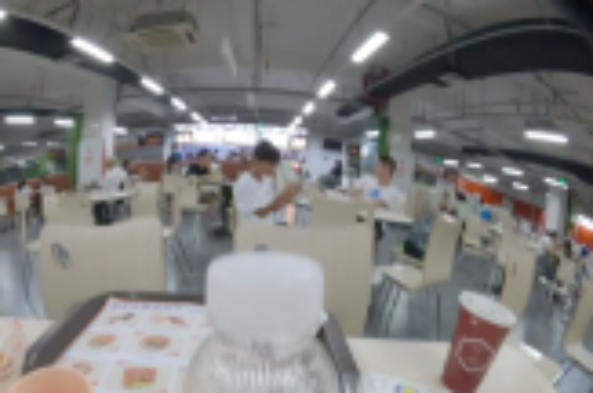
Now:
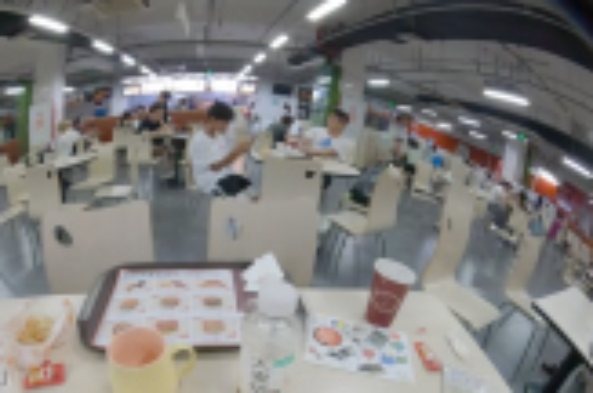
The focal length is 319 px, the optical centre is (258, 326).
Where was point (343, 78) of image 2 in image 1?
[391, 129]
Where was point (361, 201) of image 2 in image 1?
[416, 254]
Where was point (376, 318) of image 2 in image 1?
[458, 381]
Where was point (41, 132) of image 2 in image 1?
[91, 169]
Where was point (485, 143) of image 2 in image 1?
[528, 195]
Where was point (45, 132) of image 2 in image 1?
[94, 169]
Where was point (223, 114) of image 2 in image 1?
[270, 155]
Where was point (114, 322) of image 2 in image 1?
[74, 360]
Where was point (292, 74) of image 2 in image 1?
[342, 128]
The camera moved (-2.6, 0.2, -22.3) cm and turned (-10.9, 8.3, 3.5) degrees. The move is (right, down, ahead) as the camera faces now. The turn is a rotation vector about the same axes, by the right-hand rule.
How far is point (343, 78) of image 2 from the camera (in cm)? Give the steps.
In image 1: (391, 129)
Lens distortion: too large to triangulate
Estimated depth ~ 492.7 cm
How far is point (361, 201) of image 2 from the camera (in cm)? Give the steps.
In image 1: (416, 254)
Lens distortion: too large to triangulate
Estimated depth ~ 260.9 cm
